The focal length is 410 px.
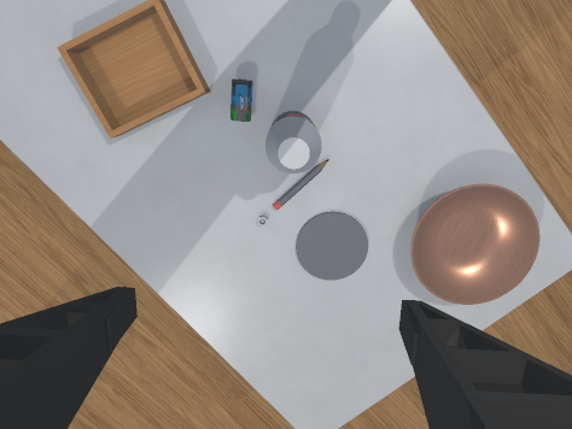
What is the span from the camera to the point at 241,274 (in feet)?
1.960

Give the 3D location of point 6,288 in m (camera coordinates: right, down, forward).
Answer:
(-0.960, 0.252, 1.474)

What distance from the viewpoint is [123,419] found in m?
1.641

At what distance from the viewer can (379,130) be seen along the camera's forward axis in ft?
1.746

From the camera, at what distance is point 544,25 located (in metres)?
1.188

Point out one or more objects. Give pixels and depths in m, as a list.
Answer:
- battery (241, 100): 0.497 m
- bowl (474, 244): 0.575 m
- bottle (293, 145): 0.383 m
- pencil (299, 184): 0.546 m
- tray (134, 68): 0.509 m
- coaster (332, 246): 0.579 m

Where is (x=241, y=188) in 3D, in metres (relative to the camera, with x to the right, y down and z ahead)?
(-0.059, -0.036, 0.558)

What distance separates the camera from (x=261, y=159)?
54.6cm

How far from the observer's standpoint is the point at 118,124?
528 mm

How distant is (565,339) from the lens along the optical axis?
1520mm

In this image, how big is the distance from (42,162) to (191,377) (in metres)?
1.231

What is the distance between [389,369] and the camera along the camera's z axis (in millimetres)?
645
